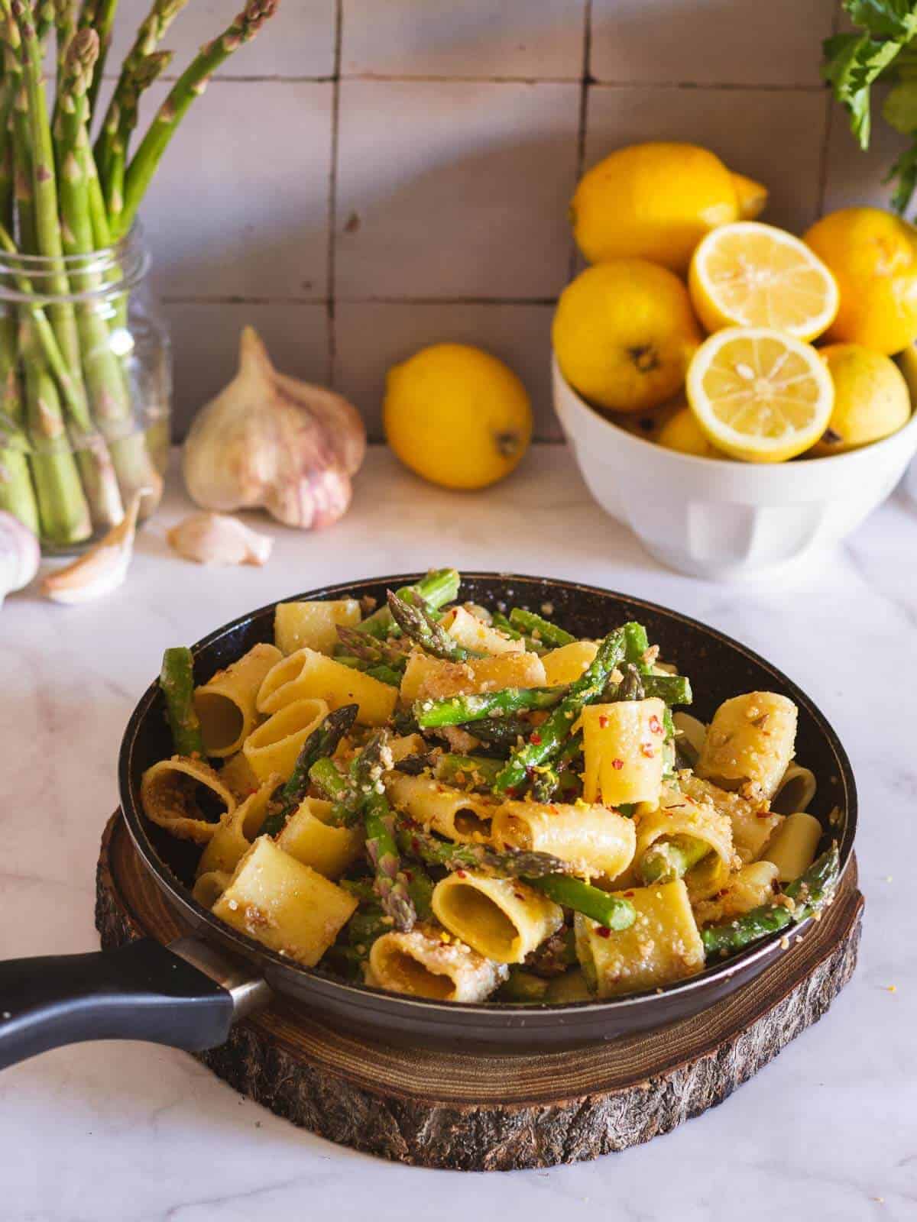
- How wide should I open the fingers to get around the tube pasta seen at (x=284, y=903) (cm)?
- 3 centimetres
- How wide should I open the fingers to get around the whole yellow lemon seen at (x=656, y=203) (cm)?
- 5 centimetres
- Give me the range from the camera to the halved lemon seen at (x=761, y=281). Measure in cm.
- 88 centimetres
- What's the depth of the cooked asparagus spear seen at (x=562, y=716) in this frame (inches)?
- 28 inches
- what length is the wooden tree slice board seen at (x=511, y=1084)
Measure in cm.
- 22 centimetres
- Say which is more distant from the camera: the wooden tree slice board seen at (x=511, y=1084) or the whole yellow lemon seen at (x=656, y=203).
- The whole yellow lemon
